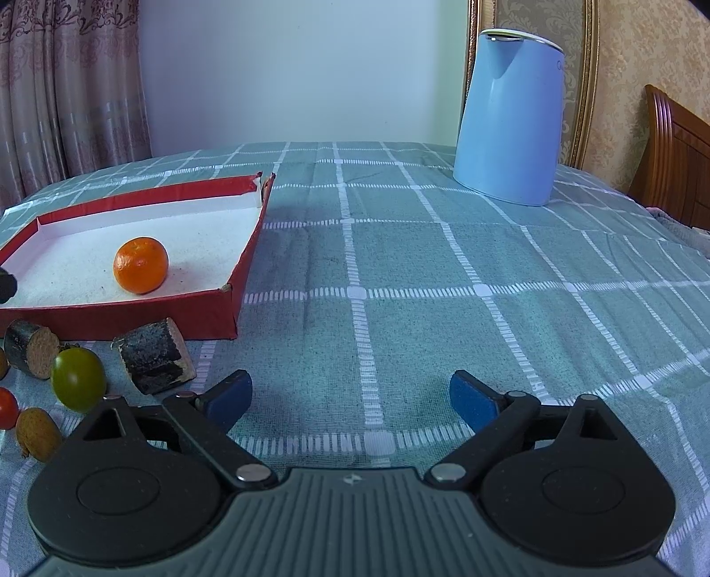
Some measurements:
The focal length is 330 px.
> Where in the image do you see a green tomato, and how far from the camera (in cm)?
(79,379), 12.0 centimetres
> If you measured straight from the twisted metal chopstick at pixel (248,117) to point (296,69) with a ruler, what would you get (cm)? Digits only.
Can't see any twisted metal chopstick
